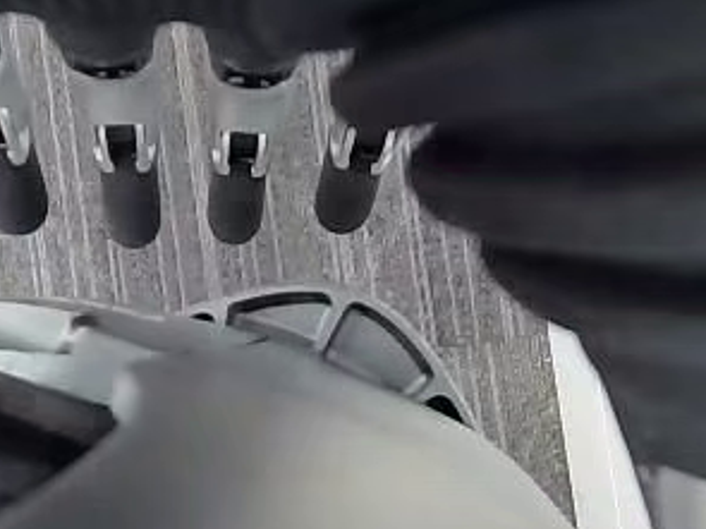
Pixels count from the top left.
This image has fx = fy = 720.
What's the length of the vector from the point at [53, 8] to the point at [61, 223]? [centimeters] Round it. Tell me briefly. About 50 cm.
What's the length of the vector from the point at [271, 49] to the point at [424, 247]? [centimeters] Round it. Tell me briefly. About 49 cm.
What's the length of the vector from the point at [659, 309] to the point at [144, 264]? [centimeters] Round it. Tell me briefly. About 52 cm.
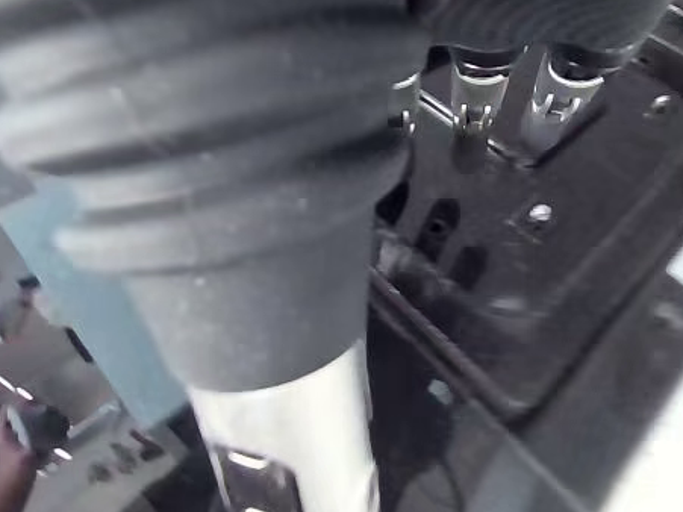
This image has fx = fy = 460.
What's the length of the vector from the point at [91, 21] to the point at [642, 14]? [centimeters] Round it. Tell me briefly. About 8 cm.
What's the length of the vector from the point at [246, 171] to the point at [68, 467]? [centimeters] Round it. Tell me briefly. About 13 cm.
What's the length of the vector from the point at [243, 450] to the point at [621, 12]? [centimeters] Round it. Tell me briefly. About 8 cm.
